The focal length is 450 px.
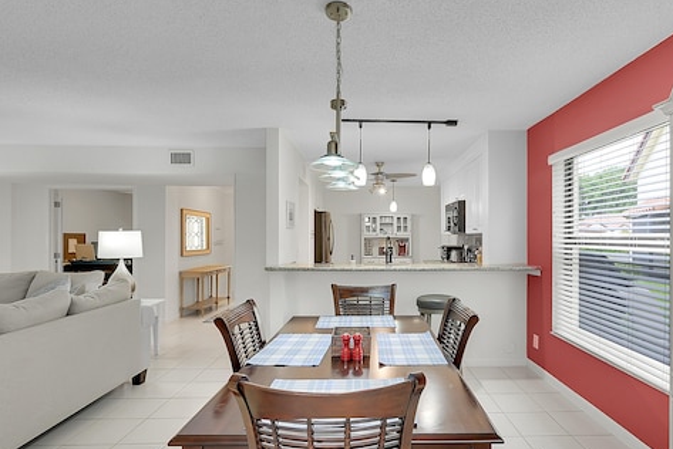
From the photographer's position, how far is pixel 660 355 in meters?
2.37

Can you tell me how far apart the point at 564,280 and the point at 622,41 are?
1.96 metres

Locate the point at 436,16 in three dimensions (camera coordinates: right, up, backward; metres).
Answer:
(0.50, 1.04, -2.24)

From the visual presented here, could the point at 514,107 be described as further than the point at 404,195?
No

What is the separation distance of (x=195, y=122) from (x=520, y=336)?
3836 mm

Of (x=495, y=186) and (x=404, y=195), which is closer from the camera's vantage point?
(x=495, y=186)

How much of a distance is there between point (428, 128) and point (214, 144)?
8.55 ft

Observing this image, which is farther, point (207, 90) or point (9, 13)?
point (207, 90)

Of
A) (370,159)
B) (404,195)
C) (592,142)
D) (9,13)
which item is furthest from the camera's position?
(404,195)

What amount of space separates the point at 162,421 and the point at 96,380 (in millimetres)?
598

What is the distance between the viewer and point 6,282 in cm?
422

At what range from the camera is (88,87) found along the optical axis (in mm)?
3514

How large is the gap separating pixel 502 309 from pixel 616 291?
155 centimetres

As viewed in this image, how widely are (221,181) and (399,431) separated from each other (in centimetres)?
552

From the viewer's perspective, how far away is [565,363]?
3519mm

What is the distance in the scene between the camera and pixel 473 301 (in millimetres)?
4334

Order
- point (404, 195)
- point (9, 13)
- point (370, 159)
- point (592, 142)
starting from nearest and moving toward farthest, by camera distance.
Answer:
point (9, 13) → point (592, 142) → point (370, 159) → point (404, 195)

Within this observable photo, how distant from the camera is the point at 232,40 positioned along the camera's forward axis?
103 inches

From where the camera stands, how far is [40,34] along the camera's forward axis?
8.66 ft

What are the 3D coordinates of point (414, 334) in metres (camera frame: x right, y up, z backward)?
(0.44, -0.62, -2.47)

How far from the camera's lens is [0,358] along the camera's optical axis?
2569mm

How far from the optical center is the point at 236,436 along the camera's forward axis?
1.26 metres

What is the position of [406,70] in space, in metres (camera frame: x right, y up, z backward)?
(0.47, 1.02, -2.96)
